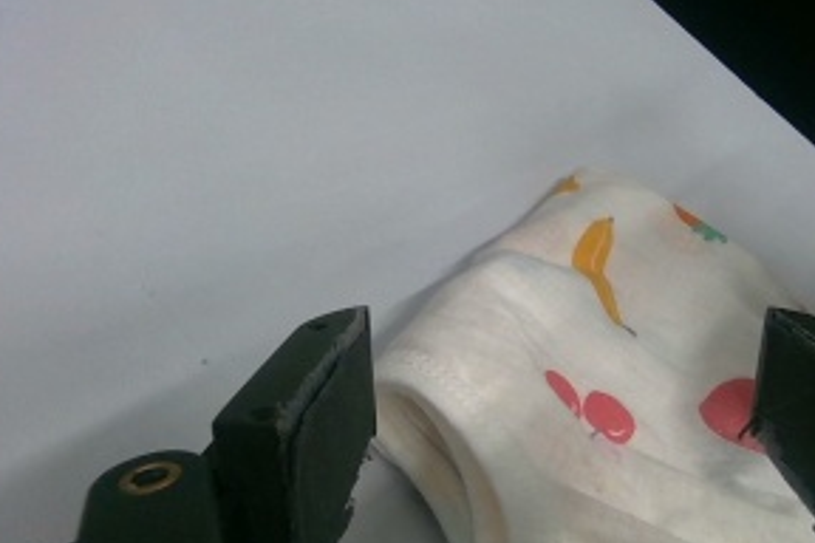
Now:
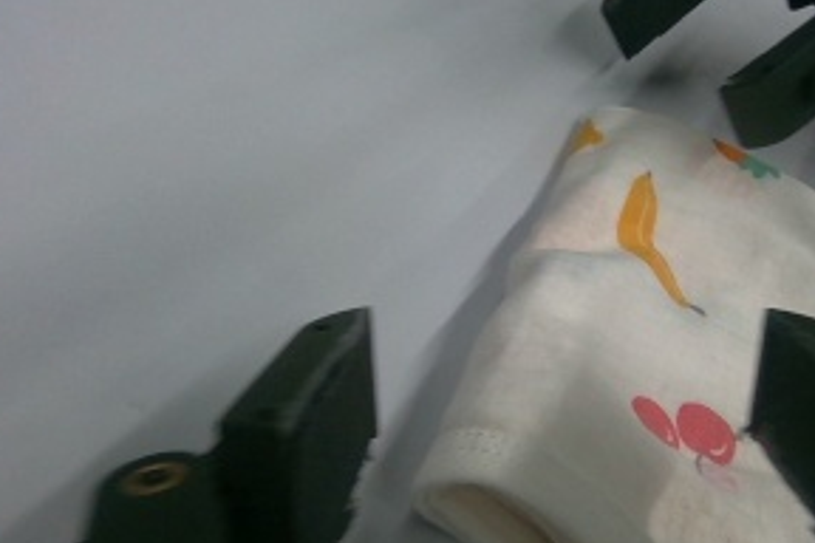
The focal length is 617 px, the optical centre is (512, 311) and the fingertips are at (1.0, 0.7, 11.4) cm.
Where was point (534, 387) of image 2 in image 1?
[462, 331]
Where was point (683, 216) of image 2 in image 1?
[635, 259]
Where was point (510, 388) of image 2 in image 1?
[443, 329]
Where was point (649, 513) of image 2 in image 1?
[535, 444]
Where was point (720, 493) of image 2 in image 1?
[602, 456]
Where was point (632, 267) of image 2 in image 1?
[578, 281]
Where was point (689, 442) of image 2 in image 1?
[590, 419]
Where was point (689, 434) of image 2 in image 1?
[592, 413]
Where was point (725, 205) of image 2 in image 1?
[676, 258]
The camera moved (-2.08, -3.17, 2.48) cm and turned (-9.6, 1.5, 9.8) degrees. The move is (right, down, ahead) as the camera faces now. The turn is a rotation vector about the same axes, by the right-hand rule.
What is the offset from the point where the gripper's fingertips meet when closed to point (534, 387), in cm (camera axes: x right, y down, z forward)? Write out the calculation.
In image 1: (462, 331)
Lens distortion: small
Without the rotation = (462, 331) rotated by (9.6, -1.5, -9.8) degrees = (441, 237)
Shift in y = 237 − 387 = -150 px
Pixels from centre = 237 − 311 = -74 px
Depth = (focal length × move down − pixels from centre × move ahead) ÷ shift = (617 × (-3.17) − (-74) × 2.48) ÷ (-150) = (-1955.89 − (-183.52)) ÷ (-150) = -1772.37 ÷ (-150) = 11.8 cm
Right of the camera = (x − centre x) × depth ÷ focal length = (534 − 512) × 11.8 ÷ 617 = 0.4 cm
Down from the camera = (y − centre y) × depth ÷ focal length = (387 − 311) × 11.8 ÷ 617 = 1.5 cm
From the fingertips = (right, down, depth) − fingertips = (0.4, 1.5, 11.8) − (1.0, 0.7, 11.4) = (-0.6, 0.8, 0.4) cm
If I closed now, would that point be between the fingertips? yes
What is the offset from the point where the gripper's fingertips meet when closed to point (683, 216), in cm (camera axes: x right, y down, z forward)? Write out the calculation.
In image 1: (635, 259)
Lens distortion: small
Without the rotation = (635, 259) rotated by (9.6, -1.5, -9.8) degrees = (602, 134)
Shift in y = 134 − 216 = -82 px
Pixels from centre = 134 − 311 = -177 px
Depth = (focal length × move down − pixels from centre × move ahead) ÷ shift = (617 × (-3.17) − (-177) × 2.48) ÷ (-82) = (-1955.89 − (-438.96)) ÷ (-82) = -1516.93 ÷ (-82) = 18.5 cm
Right of the camera = (x − centre x) × depth ÷ focal length = (683 − 512) × 18.5 ÷ 617 = 5.1 cm
Down from the camera = (y − centre y) × depth ÷ focal length = (216 − 311) × 18.5 ÷ 617 = -2.8 cm
From the fingertips = (right, down, depth) − fingertips = (5.1, -2.8, 18.5) − (1.0, 0.7, 11.4) = (4.1, -3.5, 7.1) cm
If I closed now, would that point be between the fingertips? no
